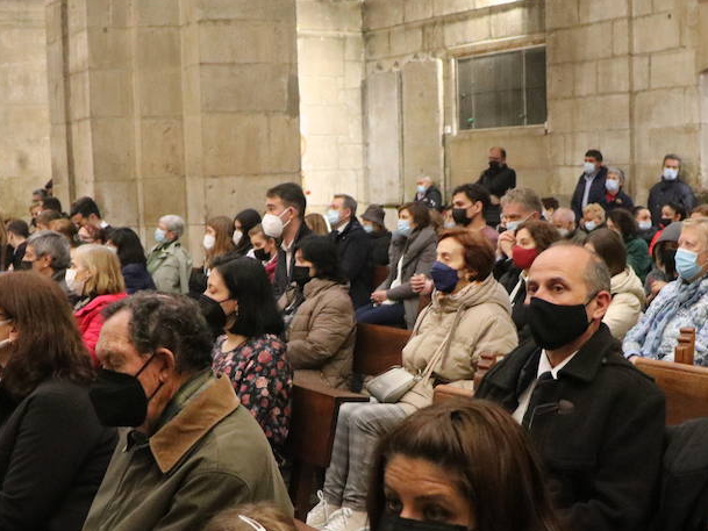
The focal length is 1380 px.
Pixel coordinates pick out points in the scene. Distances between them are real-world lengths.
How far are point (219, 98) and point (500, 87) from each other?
30.4 feet

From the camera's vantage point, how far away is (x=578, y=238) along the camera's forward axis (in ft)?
23.5

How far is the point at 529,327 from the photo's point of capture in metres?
3.71

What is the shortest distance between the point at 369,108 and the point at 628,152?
6.92 meters

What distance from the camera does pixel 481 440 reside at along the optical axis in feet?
7.08

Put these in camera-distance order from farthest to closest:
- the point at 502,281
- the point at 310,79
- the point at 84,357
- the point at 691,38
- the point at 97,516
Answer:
the point at 310,79
the point at 691,38
the point at 502,281
the point at 84,357
the point at 97,516

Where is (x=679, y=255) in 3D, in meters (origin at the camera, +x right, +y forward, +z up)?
(1.34, 5.76, 0.04)

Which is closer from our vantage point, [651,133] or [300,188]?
[300,188]

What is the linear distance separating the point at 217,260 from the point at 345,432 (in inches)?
37.4

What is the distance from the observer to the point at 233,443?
3.13 meters

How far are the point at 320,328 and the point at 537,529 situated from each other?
4.23 meters

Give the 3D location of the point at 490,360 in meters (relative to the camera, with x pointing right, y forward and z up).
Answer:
(0.55, 5.60, -0.39)

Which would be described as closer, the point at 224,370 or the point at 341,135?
the point at 224,370

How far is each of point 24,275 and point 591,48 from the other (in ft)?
47.0

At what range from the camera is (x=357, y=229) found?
9.70 meters

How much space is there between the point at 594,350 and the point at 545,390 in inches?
7.1

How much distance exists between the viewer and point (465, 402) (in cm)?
225

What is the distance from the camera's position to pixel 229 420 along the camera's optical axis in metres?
3.20

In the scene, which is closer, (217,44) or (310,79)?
(217,44)

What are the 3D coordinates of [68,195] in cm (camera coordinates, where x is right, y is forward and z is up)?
(-251, 1215, 61)

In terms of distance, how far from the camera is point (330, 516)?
534 centimetres

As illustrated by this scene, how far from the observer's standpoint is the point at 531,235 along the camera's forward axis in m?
6.55

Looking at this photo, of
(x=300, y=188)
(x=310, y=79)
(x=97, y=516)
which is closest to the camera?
(x=97, y=516)
